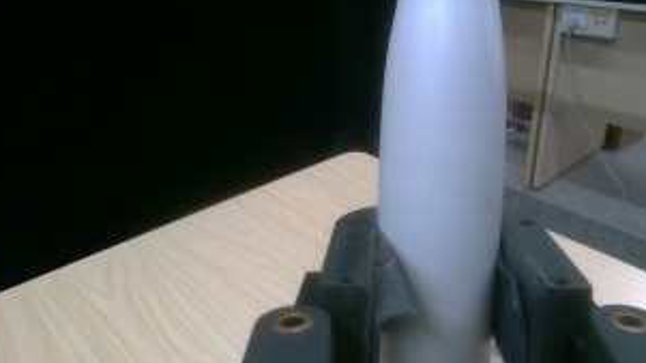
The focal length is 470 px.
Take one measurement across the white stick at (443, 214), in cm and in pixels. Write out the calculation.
Physical size: about 2.3 cm
Edges: (380, 212), (500, 217)
Size in the image = sqrt((500 - 380)^2 + (217 - 212)^2) = 120 px
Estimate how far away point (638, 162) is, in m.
2.239
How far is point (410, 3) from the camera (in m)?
0.083
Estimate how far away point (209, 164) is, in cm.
77.0
